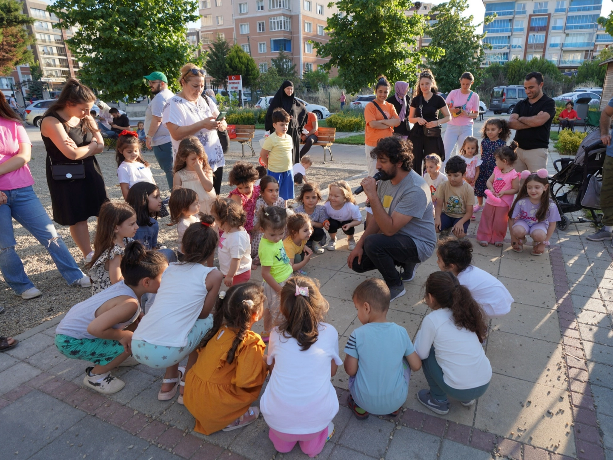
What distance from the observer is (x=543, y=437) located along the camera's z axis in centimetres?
222

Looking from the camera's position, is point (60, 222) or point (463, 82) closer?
point (60, 222)

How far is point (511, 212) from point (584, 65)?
1931 inches

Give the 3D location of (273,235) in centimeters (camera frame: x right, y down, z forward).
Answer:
(-27, 4, 318)

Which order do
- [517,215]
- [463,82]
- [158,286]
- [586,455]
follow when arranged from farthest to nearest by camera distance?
[463,82] → [517,215] → [158,286] → [586,455]

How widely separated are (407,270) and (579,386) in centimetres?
172

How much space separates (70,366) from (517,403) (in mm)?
3116

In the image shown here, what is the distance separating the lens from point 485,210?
5.02 metres

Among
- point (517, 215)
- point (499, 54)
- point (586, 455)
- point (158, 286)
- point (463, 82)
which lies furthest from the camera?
point (499, 54)

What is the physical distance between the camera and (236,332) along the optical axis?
2.23 m

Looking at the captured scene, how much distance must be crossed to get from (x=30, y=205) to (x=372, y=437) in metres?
3.65

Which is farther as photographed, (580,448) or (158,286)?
(158,286)

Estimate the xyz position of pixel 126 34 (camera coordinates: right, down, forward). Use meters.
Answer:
(-4.95, -5.36, 10.66)

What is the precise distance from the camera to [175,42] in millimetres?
11260

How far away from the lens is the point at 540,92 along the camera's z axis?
5.27 meters

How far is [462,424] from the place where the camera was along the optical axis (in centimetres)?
232

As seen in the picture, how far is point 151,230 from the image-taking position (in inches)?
145

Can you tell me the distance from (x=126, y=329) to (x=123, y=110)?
78.2ft

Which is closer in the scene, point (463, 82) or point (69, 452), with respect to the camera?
point (69, 452)

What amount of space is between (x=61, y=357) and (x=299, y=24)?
51986 millimetres

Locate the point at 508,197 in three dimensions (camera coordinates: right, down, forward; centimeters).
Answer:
(254, -41, 489)

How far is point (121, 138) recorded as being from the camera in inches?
164

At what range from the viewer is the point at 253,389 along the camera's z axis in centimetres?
231
